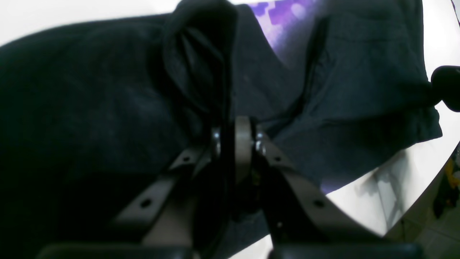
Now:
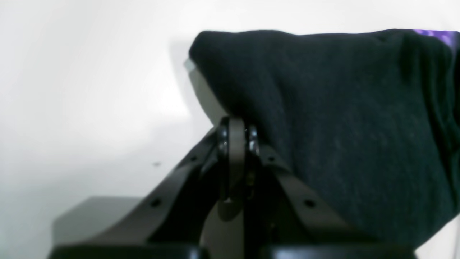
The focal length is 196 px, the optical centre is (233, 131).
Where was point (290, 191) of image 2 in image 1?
on the gripper
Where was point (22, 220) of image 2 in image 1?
out of view
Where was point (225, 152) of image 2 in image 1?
on the gripper
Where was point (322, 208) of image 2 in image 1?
on the gripper
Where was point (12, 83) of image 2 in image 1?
out of view
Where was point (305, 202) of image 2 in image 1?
on the gripper
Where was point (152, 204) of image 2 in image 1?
on the gripper
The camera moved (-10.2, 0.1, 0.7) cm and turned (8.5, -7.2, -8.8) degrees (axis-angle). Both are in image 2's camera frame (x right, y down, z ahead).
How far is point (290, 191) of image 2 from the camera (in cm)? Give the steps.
In image 1: it moves with the camera, so can't triangulate
Depth ≈ 6.7 cm
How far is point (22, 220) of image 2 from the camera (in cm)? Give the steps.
In image 1: out of view, so can't triangulate
Depth ≈ 9.8 cm
